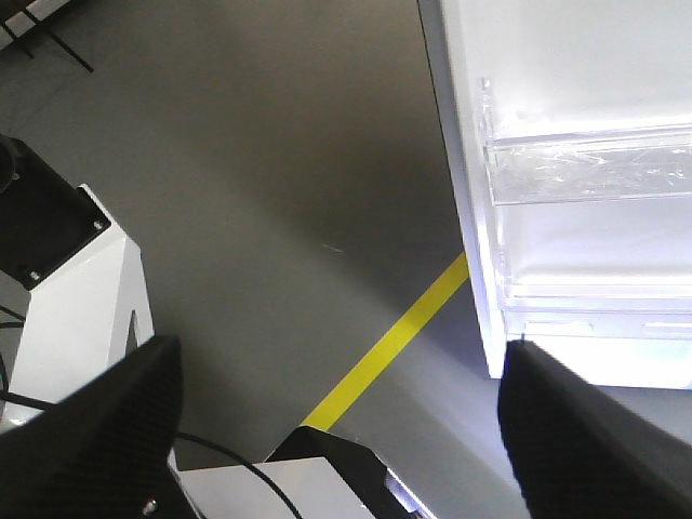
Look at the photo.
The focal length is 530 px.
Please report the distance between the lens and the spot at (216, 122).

205.2 centimeters.

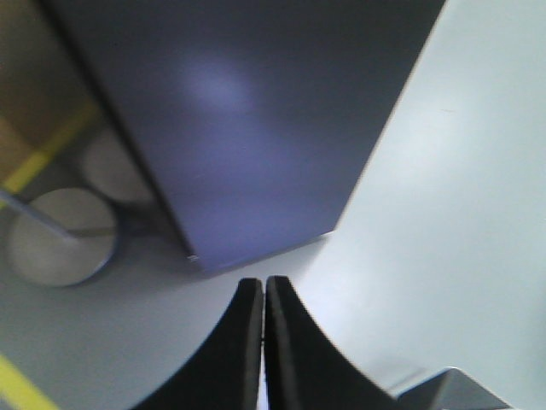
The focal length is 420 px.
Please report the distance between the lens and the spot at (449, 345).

105.3 centimeters.

